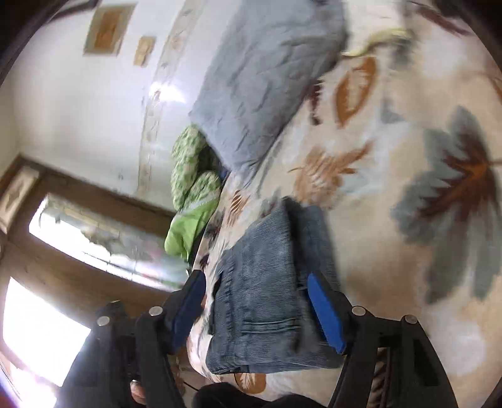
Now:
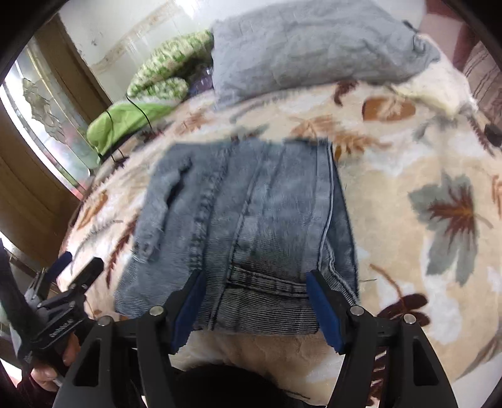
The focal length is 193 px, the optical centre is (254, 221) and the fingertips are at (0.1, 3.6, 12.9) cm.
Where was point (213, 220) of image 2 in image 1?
[233, 298]
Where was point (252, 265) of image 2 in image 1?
[252, 319]
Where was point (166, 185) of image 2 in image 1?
[213, 285]
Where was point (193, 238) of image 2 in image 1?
[226, 313]
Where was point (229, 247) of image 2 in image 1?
[242, 312]
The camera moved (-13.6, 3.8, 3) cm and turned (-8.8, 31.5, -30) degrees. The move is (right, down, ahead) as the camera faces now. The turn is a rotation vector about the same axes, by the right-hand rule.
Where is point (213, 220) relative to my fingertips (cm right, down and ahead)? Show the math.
Match in image 1: (233, 298)
Lens distortion: small
Without the rotation = (233, 298) rotated by (8.8, -31.5, 30) degrees = (72, 226)
Shift in x = 72 − 213 = -141 px
Pixels from centre = 72 − 254 = -182 px
Depth = (focal length × move right − pixels from centre × move ahead) / shift = (193 × (-13.6) − (-182) × 3) / (-141) = (-2624.8 − (-546)) / (-141) = -2078.8 / (-141) = 14.7 cm
Right of the camera = (x − centre x) × depth / focal length = (213 − 254) × 14.7 / 193 = -3.1 cm
Down from the camera = (y − centre y) × depth / focal length = (220 − 221) × 14.7 / 193 = -0.1 cm
Offset = (right, down, depth) − fingertips = (-3.1, -0.1, 14.7) − (0.1, 3.6, 12.9) = (-3.2, -3.7, 1.8) cm
If I closed now, would that point be between the fingertips? no
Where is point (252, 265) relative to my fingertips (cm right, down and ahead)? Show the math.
Match in image 1: (252, 319)
Lens distortion: small
Without the rotation = (252, 319) rotated by (8.8, -31.5, 30) degrees = (87, 257)
Shift in x = 87 − 252 = -165 px
Pixels from centre = 87 − 254 = -167 px
Depth = (focal length × move right − pixels from centre × move ahead) / shift = (193 × (-13.6) − (-167) × 3) / (-165) = (-2624.8 − (-501)) / (-165) = -2123.8 / (-165) = 12.9 cm
Right of the camera = (x − centre x) × depth / focal length = (252 − 254) × 12.9 / 193 = -0.1 cm
Down from the camera = (y − centre y) × depth / focal length = (265 − 221) × 12.9 / 193 = 2.9 cm
Offset = (right, down, depth) − fingertips = (-0.1, 2.9, 12.9) − (0.1, 3.6, 12.9) = (-0.2, -0.7, 0.0) cm
If I closed now, would that point be between the fingertips? yes
